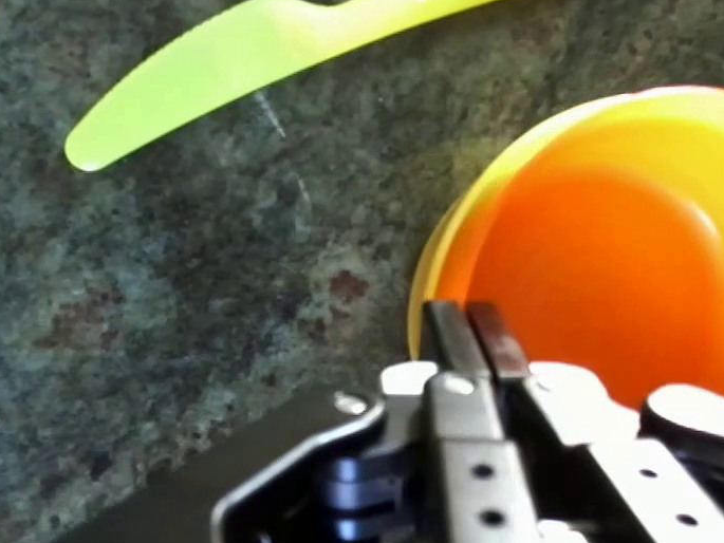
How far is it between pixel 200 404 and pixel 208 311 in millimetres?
26

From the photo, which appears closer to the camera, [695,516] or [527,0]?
[695,516]

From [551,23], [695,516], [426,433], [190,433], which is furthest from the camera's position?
[551,23]

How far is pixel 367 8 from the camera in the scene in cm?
21.8

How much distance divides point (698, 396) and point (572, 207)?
3.59 inches

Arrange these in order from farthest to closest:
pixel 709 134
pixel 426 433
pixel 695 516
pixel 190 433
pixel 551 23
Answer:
pixel 551 23
pixel 190 433
pixel 709 134
pixel 426 433
pixel 695 516

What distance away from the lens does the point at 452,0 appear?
224mm

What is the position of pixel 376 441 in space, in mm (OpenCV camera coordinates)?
(2, 26, 120)

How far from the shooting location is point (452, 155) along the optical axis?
232 mm

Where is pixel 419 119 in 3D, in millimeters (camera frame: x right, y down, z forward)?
(16, -44, 229)

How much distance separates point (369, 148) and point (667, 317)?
0.095 m

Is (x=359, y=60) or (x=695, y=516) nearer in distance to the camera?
(x=695, y=516)

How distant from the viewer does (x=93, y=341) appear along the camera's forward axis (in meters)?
0.207

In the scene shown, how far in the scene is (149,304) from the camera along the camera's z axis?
21.1cm

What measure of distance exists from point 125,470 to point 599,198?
0.149 metres

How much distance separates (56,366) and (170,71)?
0.085 m

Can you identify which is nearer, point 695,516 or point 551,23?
point 695,516

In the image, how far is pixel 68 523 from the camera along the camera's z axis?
20.8cm

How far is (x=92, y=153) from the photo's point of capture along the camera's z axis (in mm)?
202

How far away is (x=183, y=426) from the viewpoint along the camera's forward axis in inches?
8.48

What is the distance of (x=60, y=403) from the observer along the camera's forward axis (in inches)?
8.11

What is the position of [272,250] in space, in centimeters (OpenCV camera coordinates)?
(-2.6, -0.6, 21.9)
